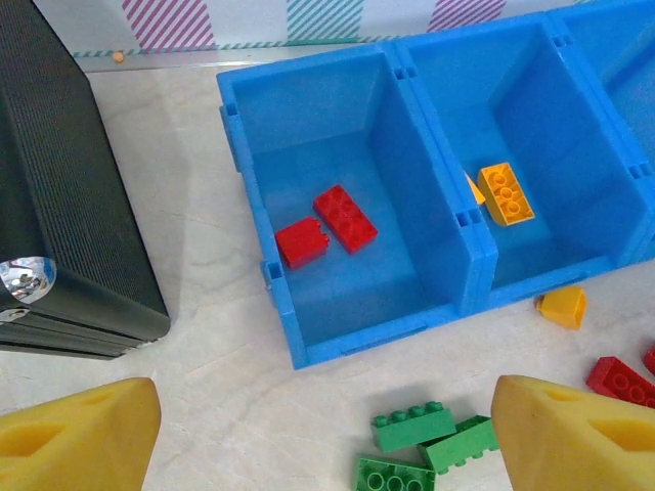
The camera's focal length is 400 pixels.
Prompt: Is the gripper located right or left of the yellow lego @ column 508, row 205 in the camera view?
Response: left

Prompt: To bring the green lego @ column 401, row 430 to the yellow lego @ column 508, row 205, is the motion to the right or to the left in the image?
Response: right

Prompt: which way does the green lego @ column 401, row 430 move in the image to get to the yellow lego @ column 508, row 205, up or down?
Response: up

Prompt: If the gripper travels 20 centimetres the way it's pointing, do its fingertips stop short of the point level with the yellow lego @ column 508, row 205? Answer yes or no.
Response: Yes.

